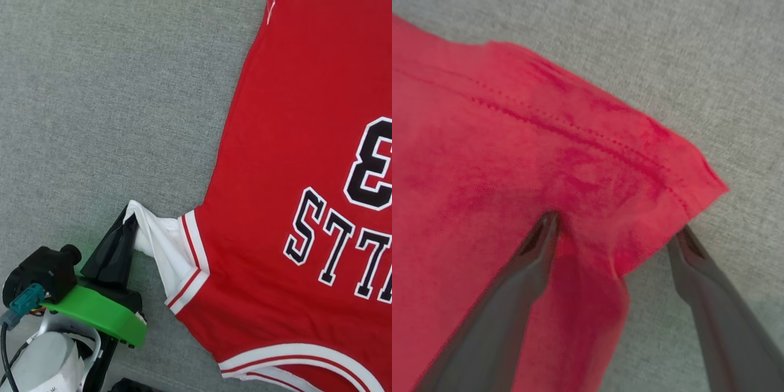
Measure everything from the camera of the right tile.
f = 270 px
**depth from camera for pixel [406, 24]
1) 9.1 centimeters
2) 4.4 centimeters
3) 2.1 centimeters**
1

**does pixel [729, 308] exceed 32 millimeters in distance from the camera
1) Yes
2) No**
1

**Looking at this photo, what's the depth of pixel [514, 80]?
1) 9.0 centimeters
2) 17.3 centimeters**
1

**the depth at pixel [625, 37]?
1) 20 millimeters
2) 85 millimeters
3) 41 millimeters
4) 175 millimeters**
2

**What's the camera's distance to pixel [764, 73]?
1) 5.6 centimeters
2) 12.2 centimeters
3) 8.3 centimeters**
3

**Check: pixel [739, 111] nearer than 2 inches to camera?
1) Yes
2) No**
2

